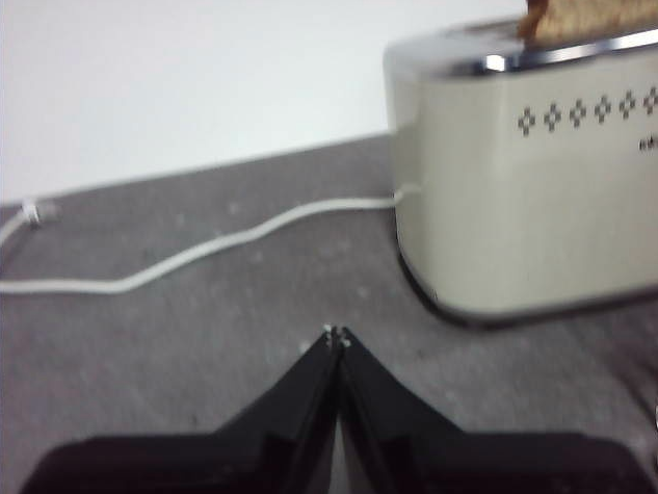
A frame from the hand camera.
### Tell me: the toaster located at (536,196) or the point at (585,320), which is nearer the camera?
The toaster located at (536,196).

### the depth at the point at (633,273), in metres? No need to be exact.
Approx. 0.29 m.

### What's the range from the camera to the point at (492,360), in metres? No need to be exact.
Approx. 0.30 m.

